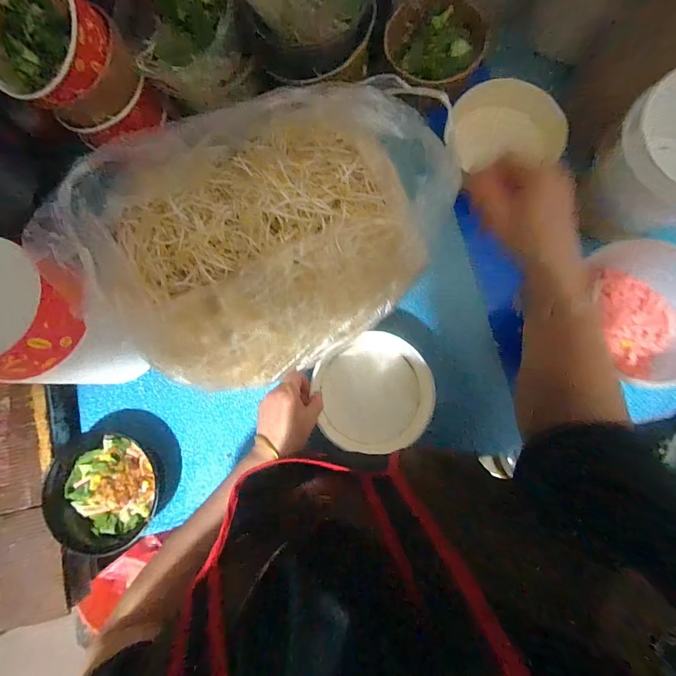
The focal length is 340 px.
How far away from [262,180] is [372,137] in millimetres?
131

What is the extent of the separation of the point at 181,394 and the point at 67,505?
8.36 inches

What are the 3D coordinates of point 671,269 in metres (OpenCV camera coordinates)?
(0.376, -0.078, 0.379)

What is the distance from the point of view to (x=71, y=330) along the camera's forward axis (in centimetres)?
36.8

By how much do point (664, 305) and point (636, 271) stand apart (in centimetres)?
5.1

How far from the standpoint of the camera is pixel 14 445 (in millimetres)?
488

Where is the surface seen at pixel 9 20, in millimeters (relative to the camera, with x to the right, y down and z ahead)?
(-388, -374, 396)

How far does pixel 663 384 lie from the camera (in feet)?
1.23

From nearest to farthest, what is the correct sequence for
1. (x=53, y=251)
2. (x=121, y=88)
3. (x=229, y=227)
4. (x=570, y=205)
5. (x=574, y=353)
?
(x=570, y=205)
(x=574, y=353)
(x=53, y=251)
(x=229, y=227)
(x=121, y=88)

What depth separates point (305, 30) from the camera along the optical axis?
0.44m

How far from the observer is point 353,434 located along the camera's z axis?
0.46 meters

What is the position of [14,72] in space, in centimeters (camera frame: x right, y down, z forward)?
(-40.3, -33.0, 41.8)

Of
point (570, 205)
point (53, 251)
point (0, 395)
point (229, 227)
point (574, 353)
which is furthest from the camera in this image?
point (0, 395)

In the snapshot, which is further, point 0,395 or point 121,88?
point 0,395

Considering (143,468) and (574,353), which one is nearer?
(574,353)

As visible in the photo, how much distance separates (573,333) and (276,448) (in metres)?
0.30

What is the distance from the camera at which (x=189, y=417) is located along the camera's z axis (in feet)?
1.71

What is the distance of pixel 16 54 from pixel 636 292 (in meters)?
0.82

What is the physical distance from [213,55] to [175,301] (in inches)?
12.49

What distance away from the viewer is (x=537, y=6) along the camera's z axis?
1.561 ft

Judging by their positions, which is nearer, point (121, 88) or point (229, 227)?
point (229, 227)

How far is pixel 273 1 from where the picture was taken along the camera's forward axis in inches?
16.05

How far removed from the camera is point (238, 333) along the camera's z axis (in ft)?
1.31
